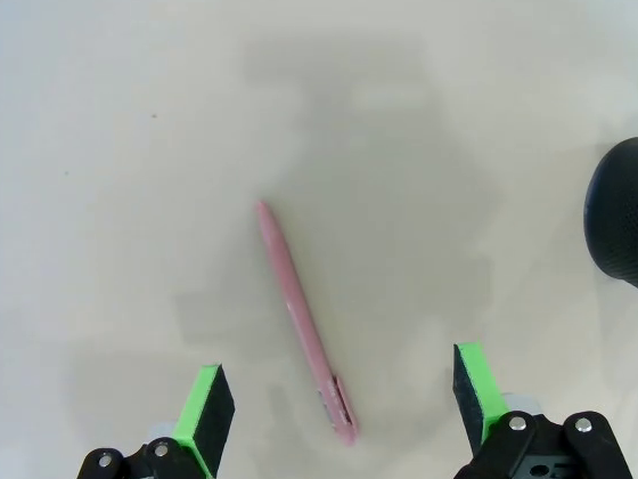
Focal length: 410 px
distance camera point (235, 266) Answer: Looks like 19.5 centimetres.
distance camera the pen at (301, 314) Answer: Looks like 19.7 centimetres.
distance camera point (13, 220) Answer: Looks like 19.0 centimetres.
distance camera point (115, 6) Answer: Looks like 16.3 centimetres.
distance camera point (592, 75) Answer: Looks like 16.8 centimetres.
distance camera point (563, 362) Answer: Looks like 20.9 centimetres.
